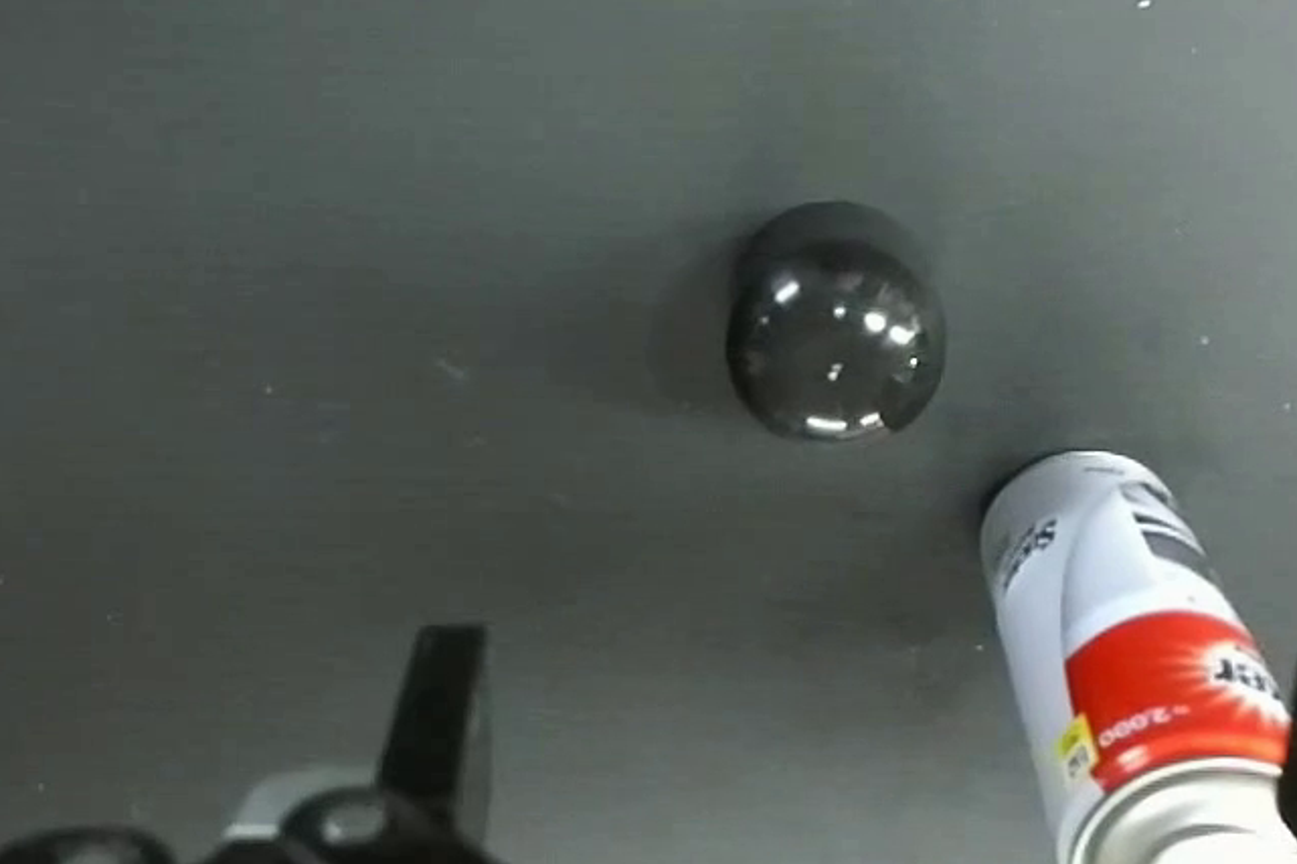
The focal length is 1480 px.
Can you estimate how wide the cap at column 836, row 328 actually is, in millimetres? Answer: It's about 50 millimetres across.
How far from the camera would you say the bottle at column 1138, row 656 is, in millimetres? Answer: Somewhere near 302 millimetres.
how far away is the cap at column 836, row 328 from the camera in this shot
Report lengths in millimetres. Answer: That's 341 millimetres.
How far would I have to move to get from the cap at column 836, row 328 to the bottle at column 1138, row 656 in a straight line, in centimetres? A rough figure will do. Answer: Around 10 centimetres.
